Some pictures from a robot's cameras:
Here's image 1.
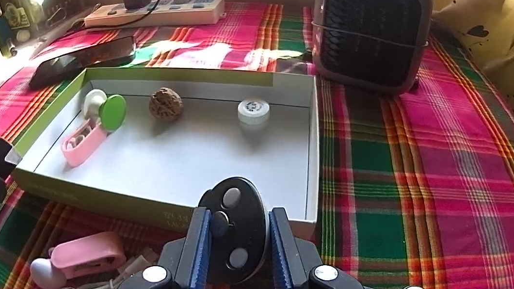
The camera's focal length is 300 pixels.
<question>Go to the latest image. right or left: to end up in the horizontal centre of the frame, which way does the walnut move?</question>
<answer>right</answer>
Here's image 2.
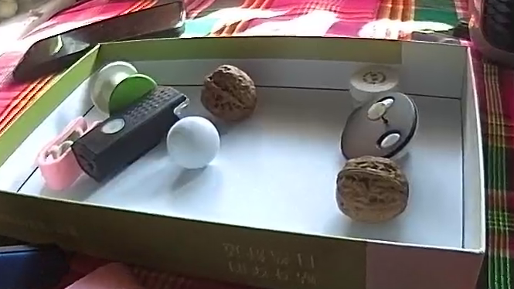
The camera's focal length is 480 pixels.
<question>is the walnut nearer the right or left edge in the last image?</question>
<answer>right</answer>
